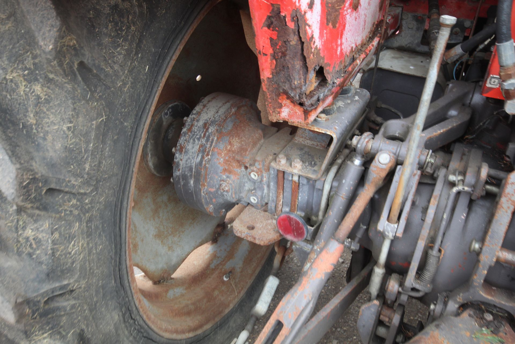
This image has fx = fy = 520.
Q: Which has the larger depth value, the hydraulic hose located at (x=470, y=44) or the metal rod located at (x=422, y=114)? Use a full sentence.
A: Between the hydraulic hose located at (x=470, y=44) and the metal rod located at (x=422, y=114), the more distant from the lens is the hydraulic hose.
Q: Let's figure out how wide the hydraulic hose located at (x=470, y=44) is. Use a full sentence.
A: Edge to edge, the hydraulic hose located at (x=470, y=44) spans 1.0 in.
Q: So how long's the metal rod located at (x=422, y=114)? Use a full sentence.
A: At its longest, the metal rod located at (x=422, y=114) measures roughly 17.2 in.
